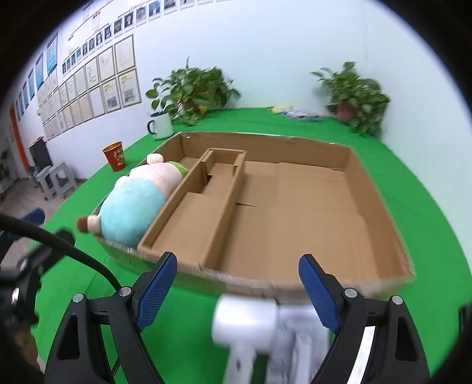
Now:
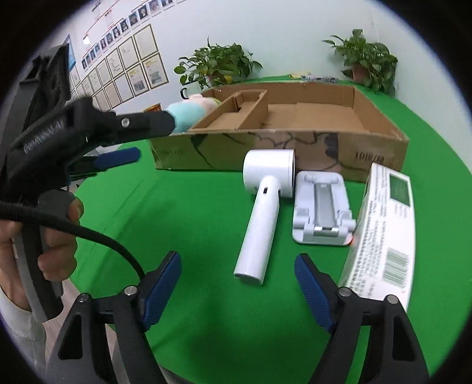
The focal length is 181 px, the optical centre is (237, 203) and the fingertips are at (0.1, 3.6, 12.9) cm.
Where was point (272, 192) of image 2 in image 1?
[246, 368]
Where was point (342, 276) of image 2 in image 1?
out of view
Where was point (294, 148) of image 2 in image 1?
[276, 295]
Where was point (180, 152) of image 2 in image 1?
[132, 263]
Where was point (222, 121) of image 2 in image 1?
[185, 210]
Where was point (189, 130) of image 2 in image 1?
[139, 248]
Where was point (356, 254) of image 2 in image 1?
out of view
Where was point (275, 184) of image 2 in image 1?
[250, 357]
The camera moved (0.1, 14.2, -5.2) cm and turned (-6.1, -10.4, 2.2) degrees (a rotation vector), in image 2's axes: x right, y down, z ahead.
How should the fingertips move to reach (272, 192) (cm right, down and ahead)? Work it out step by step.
In image 1: (246, 368)
Lens distortion: too large to triangulate
Estimated depth ≈ 18.4 cm
Right of the camera = (x − centre x) × depth / focal length = (272 − 237) × 18.4 / 181 = 3.6 cm
Down from the camera = (y − centre y) × depth / focal length = (192 − 203) × 18.4 / 181 = -1.1 cm
From the fingertips = (right, down, depth) − fingertips = (3.6, -1.1, 18.4) − (0.1, 3.6, 12.9) = (3.5, -4.7, 5.5) cm
Is that point where the fingertips would close? no
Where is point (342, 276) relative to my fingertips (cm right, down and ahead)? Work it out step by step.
In image 1: out of view, so can't triangulate
Estimated depth ≈ 13.2 cm
Right of the camera ≈ 9.3 cm
Down from the camera ≈ 6.5 cm
From the fingertips = (right, down, depth) − fingertips = (9.3, 6.5, 13.2) − (0.1, 3.6, 12.9) = (9.2, 2.9, 0.3) cm
Is that point where the fingertips would close? no
